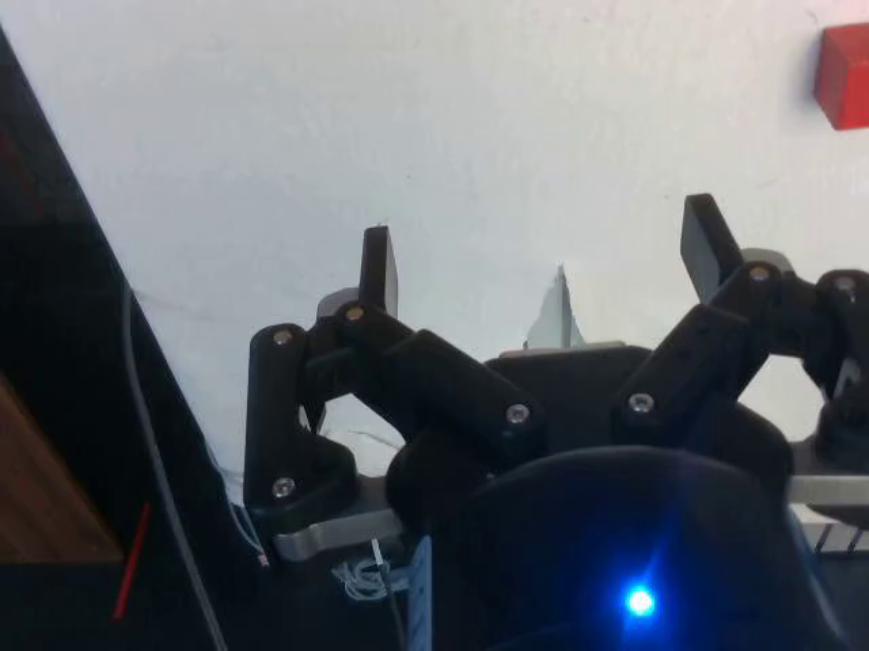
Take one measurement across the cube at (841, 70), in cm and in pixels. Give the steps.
Physical span ≈ 6.6 cm
Opposite edges: (841, 26), (841, 129)
Apparent span = 129 - 26 = 103 px
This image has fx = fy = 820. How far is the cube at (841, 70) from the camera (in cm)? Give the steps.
Distance = focal length · physical span / apparent span = 820 · 6.6 / 103 = 52.5 cm
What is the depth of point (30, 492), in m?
1.092
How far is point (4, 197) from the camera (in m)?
1.378
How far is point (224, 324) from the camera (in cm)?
76.8
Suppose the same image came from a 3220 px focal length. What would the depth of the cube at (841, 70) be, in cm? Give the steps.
Distance = focal length · physical span / apparent span = 3220 · 6.6 / 103 = 206.3 cm
